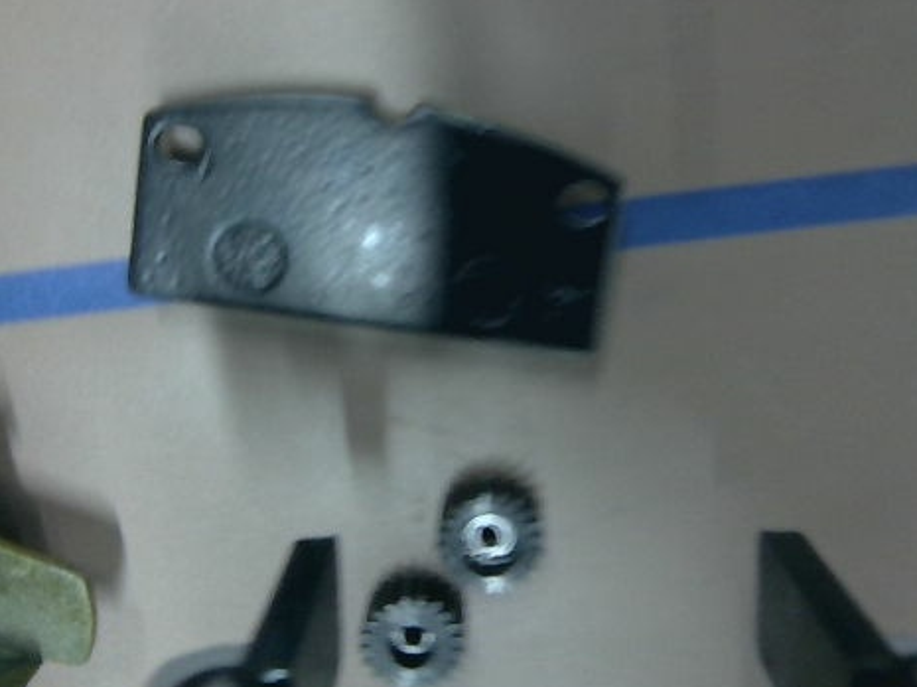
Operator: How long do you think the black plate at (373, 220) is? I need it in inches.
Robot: Best guess, 3.4 in.
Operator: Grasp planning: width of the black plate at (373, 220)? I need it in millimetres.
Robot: 39 mm
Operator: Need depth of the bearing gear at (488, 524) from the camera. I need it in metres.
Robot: About 0.188 m from the camera.
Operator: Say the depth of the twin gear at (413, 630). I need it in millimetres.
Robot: About 191 mm.
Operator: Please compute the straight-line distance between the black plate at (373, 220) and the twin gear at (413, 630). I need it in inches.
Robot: It's about 3.5 in.
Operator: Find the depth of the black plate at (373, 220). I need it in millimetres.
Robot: 167 mm from the camera.
